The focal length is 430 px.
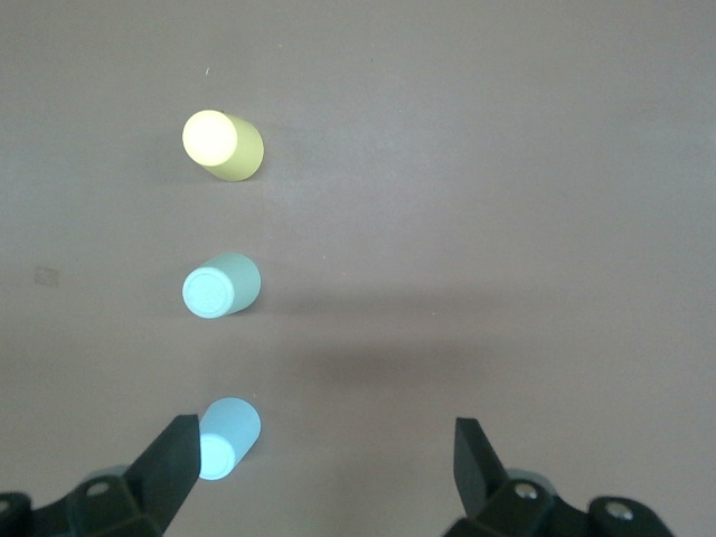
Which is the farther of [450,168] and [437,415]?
[437,415]

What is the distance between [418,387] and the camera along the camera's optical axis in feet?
1.840

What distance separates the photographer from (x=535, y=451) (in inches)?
22.47

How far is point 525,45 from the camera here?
0.507m

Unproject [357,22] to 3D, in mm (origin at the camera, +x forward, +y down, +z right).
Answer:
(505, -291, -4)

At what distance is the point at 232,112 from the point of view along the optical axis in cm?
52.0

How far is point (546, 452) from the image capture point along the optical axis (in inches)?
22.48

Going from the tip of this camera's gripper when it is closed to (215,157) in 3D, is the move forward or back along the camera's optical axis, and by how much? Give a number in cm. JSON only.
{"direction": "forward", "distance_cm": 28.3}

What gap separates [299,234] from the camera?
0.538 meters

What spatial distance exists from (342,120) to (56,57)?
0.349 metres

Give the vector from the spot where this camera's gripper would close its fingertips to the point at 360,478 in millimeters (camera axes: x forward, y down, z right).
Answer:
(413, 219, 11)

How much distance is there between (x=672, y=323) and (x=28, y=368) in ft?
2.742

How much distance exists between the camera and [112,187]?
0.531 meters

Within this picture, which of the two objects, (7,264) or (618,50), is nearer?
(618,50)

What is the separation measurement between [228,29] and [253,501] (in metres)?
0.603

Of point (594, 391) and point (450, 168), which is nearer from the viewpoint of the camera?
point (450, 168)

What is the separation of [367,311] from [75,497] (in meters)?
0.452

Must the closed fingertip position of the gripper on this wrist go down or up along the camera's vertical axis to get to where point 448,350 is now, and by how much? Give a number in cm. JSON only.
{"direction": "down", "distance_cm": 4.3}

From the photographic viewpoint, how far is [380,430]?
22.38 inches

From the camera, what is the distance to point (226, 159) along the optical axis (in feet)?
1.479

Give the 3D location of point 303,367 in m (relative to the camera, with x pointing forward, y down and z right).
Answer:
(0.559, 0.125, -0.074)

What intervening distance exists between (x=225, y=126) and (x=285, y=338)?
10.36 inches

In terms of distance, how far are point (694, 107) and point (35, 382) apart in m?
0.897

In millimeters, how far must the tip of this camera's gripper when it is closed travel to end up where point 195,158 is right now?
372

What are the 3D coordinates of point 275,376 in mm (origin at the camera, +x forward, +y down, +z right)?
(560, 138, -110)
